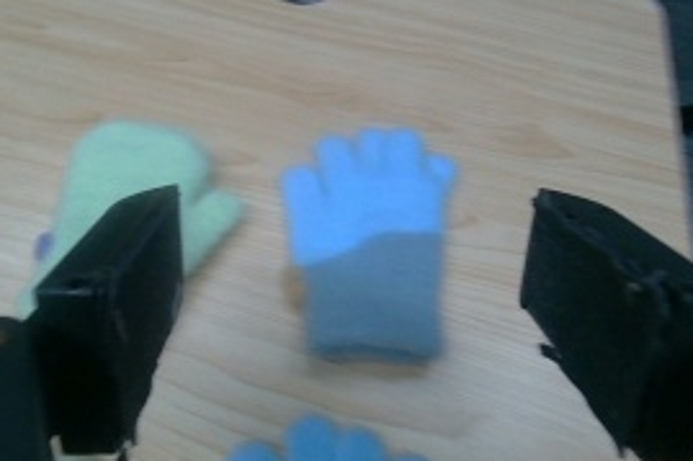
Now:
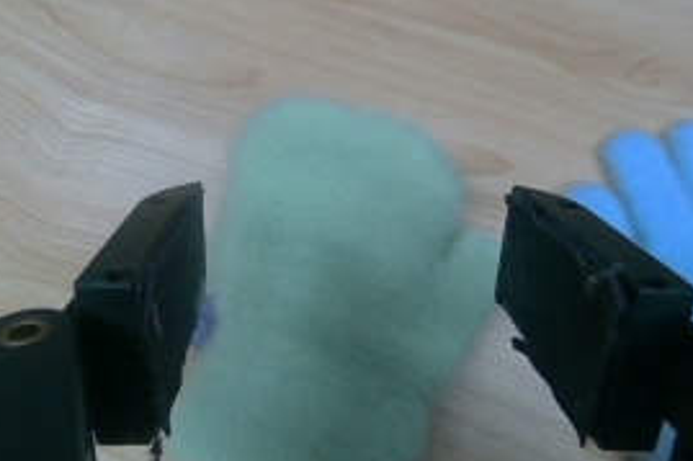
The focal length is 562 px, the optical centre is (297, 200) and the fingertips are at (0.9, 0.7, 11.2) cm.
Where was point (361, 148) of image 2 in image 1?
[147, 143]
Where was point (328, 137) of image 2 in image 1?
[128, 139]
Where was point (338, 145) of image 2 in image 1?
[133, 143]
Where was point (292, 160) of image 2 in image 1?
[105, 153]
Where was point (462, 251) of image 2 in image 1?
[207, 199]
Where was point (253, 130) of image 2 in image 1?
[84, 140]
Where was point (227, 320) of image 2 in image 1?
[59, 241]
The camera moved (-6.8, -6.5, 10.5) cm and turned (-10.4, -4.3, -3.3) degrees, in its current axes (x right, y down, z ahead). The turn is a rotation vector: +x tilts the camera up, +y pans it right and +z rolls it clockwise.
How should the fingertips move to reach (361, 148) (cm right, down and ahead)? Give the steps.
Same point in image 1: (147, 143)
Lens distortion: small
Corrected for the turn = (147, 143) rotated by (10.4, 4.3, 3.3) degrees = (193, 31)
Disparity in x = 193 − 361 = -168 px
Pixels from centre = 193 − 297 = -104 px
Depth = (focal length × move right − pixels from centre × move ahead) ÷ disparity = (562 × (-6.8) − (-104) × 10.5) ÷ (-168) = (-3821.6 − (-1092)) ÷ (-168) = -2729.6 ÷ (-168) = 16.2 cm
Right of the camera = (x − centre x) × depth ÷ focal length = (361 − 297) × 16.2 ÷ 562 = 1.8 cm
Down from the camera = (y − centre y) × depth ÷ focal length = (148 − 200) × 16.2 ÷ 562 = -1.5 cm
From the fingertips = (right, down, depth) − fingertips = (1.8, -1.5, 16.2) − (0.9, 0.7, 11.2) = (0.9, -2.2, 5.0) cm
Between the fingers? no
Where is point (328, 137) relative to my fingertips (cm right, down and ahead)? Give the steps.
Same point in image 1: (128, 139)
Lens distortion: small
Corrected for the turn = (128, 139) rotated by (10.4, 4.3, 3.3) degrees = (174, 26)
Disparity in x = 174 − 328 = -154 px
Pixels from centre = 174 − 297 = -123 px
Depth = (focal length × move right − pixels from centre × move ahead) ÷ disparity = (562 × (-6.8) − (-123) × 10.5) ÷ (-154) = (-3821.6 − (-1291.5)) ÷ (-154) = -2530.1 ÷ (-154) = 16.4 cm
Right of the camera = (x − centre x) × depth ÷ focal length = (328 − 297) × 16.4 ÷ 562 = 0.9 cm
Down from the camera = (y − centre y) × depth ÷ focal length = (137 − 200) × 16.4 ÷ 562 = -1.8 cm
From the fingertips = (right, down, depth) − fingertips = (0.9, -1.8, 16.4) − (0.9, 0.7, 11.2) = (0.0, -2.5, 5.2) cm
Between the fingers? no
